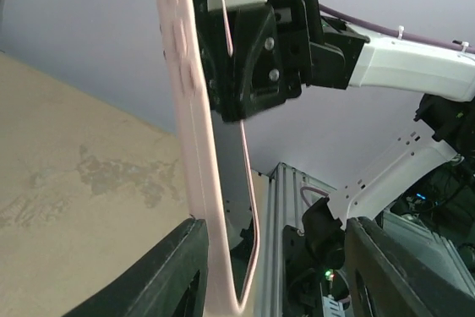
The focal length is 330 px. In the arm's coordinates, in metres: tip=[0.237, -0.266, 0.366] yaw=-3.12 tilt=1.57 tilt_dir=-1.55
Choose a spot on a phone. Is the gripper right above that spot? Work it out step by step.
Phone: pixel (213, 144)
Where the gripper would land: (224, 311)
Gap right in the image ≈ -0.025 m
Gap up in the image ≈ 0.026 m
Image right, in the arm's axes = (cos(yaw), sin(yaw)) = (cos(-3.12), sin(-3.12)) = (-1.000, -0.022)
Image up, in the arm's axes = (-sin(yaw), cos(yaw)) = (0.022, -1.000)
Move = gap right · image right + gap up · image up = -0.025 · (-1.000, -0.022) + 0.026 · (0.022, -1.000) = (0.026, -0.025) m
Goal = tip + move = (0.237, -0.266) + (0.026, -0.025) = (0.263, -0.291) m
Distance to move = √(0.026² + (-0.025)²) = 0.036 m
Lined up (within 0.02 m)? 0.036 ≥ 0.02, so no
